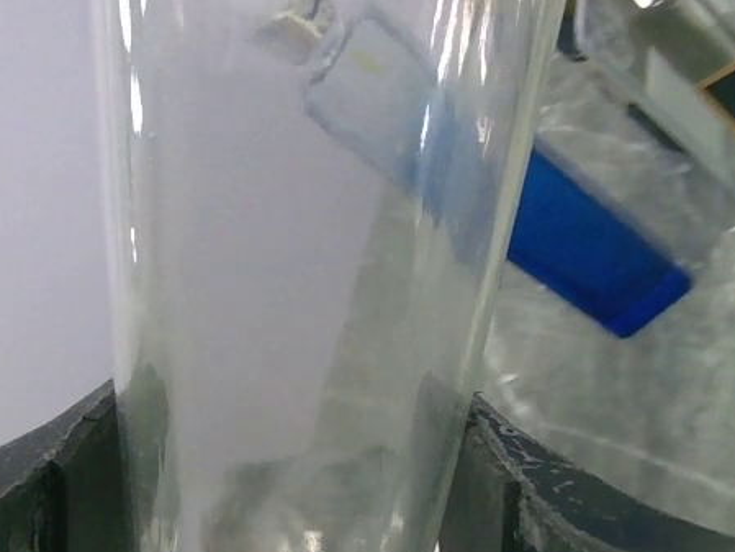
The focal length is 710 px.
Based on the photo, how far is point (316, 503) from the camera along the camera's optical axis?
5.08 inches

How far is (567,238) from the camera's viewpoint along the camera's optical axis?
1.383ft

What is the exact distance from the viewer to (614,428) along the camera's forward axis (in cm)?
45.5

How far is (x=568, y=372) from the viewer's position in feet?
1.66

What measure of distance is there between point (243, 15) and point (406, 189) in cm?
3.9

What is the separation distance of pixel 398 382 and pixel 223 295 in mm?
36

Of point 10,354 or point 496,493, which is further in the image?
point 10,354

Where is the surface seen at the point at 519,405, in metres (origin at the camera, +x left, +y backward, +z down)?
(-0.112, -0.527, 0.096)

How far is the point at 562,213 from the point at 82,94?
1.564 feet

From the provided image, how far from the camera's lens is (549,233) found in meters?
0.42

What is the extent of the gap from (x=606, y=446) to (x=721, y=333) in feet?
0.32

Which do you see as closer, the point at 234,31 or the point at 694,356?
the point at 234,31

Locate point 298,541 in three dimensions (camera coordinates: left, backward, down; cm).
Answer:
(1.3, -13.0, 5.0)

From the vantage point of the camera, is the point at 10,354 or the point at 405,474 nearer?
the point at 405,474

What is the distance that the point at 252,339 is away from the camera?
0.395 feet

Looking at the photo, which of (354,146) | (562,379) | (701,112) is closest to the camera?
(354,146)

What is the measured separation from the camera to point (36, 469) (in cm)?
8.8

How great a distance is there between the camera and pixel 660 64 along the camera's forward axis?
0.34 m

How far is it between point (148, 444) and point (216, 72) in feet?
0.20

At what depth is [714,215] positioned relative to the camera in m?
0.48

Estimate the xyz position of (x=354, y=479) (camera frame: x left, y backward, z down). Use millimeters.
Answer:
(3, -130, 38)

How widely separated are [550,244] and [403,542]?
12.18 inches

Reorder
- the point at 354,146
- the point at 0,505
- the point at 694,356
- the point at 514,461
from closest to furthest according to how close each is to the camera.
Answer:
the point at 0,505
the point at 514,461
the point at 354,146
the point at 694,356
